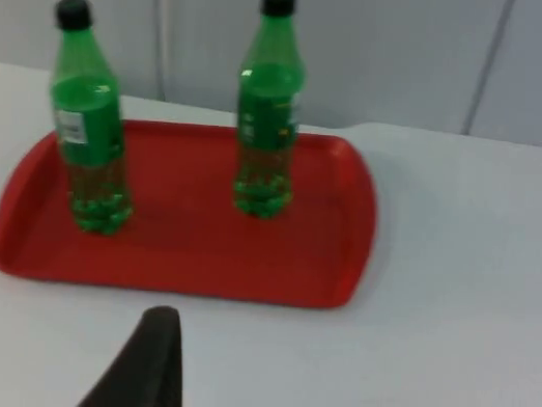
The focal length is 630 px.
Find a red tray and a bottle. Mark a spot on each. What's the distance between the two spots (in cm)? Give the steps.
Red tray: pixel (186, 241), depth ~ 63.6 cm
Bottle: pixel (84, 84), depth ~ 54.2 cm
Gap in the image plane ~ 16.7 cm
Depth gap = 63.6 - 54.2 = 9.4 cm
Straight-line distance = sqrt(gap in the image plane**2 + depth gap**2) = sqrt(16.7**2 + 9.4**2) = 19.2 cm
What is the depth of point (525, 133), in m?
0.739
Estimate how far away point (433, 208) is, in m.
0.669
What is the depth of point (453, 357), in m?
0.530
